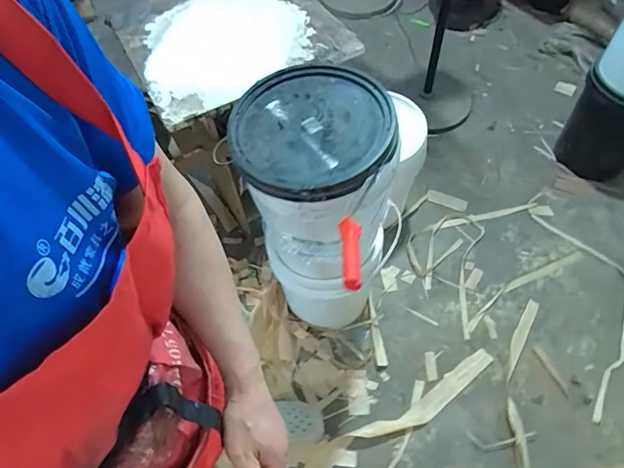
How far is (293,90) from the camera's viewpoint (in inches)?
36.41

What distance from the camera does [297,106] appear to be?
0.86 m

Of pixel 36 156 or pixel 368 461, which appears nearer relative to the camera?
pixel 36 156

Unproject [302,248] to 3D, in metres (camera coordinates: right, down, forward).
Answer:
(-0.022, 0.033, 0.976)

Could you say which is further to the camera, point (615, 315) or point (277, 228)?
point (615, 315)

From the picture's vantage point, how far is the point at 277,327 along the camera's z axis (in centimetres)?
139.4

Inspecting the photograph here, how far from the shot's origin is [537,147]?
1.90 metres

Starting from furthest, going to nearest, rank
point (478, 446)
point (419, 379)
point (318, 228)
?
1. point (419, 379)
2. point (478, 446)
3. point (318, 228)

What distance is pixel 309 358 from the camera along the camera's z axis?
1.36 meters

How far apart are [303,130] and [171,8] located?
0.78 metres

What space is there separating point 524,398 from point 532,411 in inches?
2.50

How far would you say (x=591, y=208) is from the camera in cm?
162.1

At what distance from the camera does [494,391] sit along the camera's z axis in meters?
1.26

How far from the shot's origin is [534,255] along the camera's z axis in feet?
5.08

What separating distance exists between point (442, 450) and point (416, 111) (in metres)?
1.05

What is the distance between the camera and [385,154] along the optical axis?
784 millimetres

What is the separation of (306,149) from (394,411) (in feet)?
2.79

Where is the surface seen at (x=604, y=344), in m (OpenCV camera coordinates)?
(0.899, 0.341, 1.314)

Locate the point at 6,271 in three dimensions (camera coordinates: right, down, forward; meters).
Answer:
(-0.149, 0.018, 0.209)

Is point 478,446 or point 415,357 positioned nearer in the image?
point 478,446

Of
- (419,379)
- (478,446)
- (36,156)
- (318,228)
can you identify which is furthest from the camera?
(419,379)

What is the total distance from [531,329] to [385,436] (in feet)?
1.97

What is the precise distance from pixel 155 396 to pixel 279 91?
0.72 m
